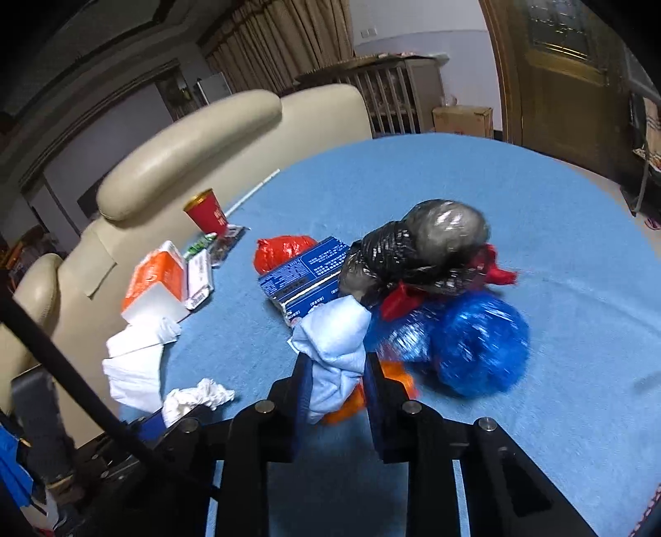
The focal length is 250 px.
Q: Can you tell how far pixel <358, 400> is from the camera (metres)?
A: 0.168 m.
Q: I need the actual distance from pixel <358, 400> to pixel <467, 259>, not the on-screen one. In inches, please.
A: 4.8 in.
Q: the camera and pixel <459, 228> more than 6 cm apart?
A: Yep.
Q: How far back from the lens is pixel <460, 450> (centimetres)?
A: 6.3 cm.
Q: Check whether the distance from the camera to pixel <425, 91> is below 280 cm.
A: Yep.
